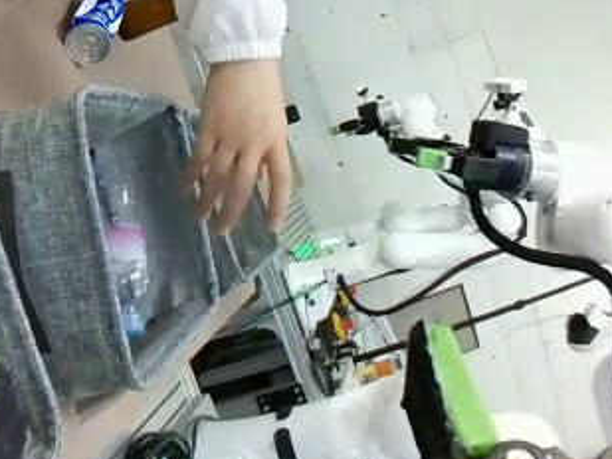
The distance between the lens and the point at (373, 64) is 352.9 centimeters.
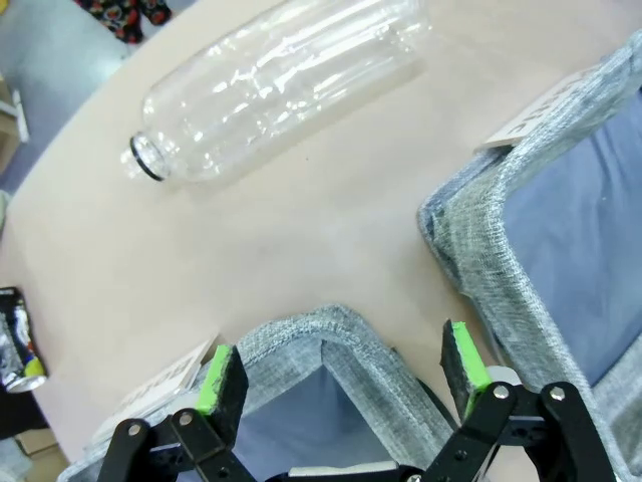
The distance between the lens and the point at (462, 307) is 23.8 centimeters.
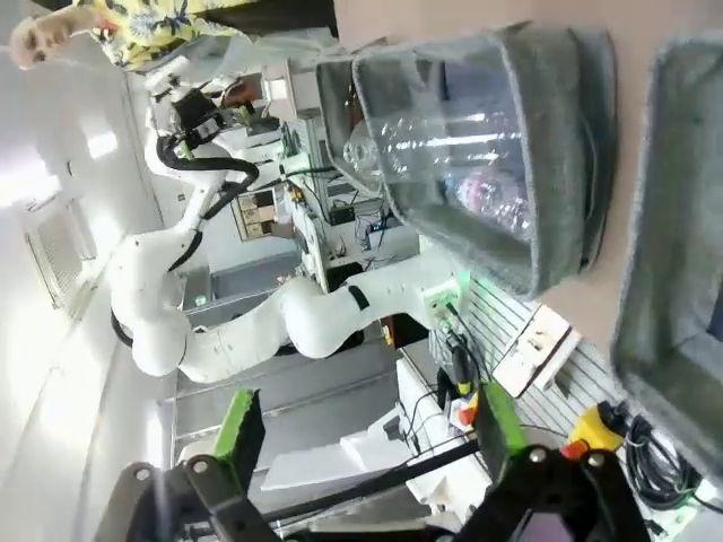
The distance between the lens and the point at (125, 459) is 253.3 centimeters.
